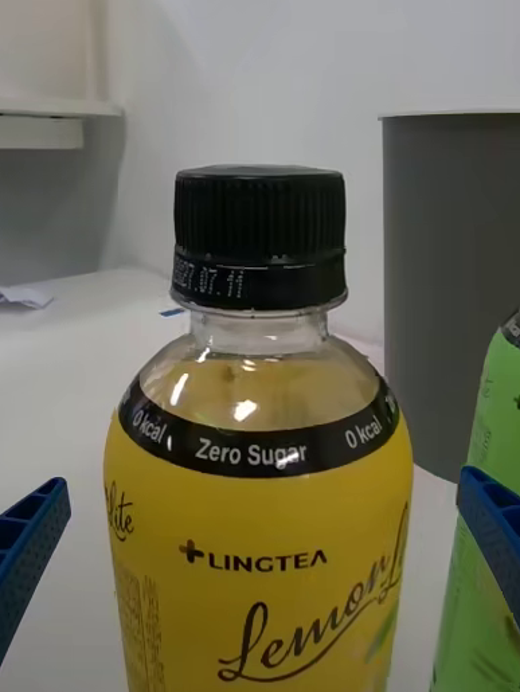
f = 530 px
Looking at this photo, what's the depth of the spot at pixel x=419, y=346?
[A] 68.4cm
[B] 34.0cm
[B] 34.0cm
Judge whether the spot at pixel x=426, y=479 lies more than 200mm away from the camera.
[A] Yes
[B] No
[A] Yes
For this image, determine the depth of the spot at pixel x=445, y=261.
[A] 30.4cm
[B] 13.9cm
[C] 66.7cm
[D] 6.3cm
[A] 30.4cm
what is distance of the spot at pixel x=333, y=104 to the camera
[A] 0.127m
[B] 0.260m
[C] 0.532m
[C] 0.532m
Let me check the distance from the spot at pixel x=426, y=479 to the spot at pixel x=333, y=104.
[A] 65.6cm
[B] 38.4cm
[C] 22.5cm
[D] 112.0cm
[B] 38.4cm
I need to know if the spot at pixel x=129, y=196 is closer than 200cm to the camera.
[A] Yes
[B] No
[A] Yes
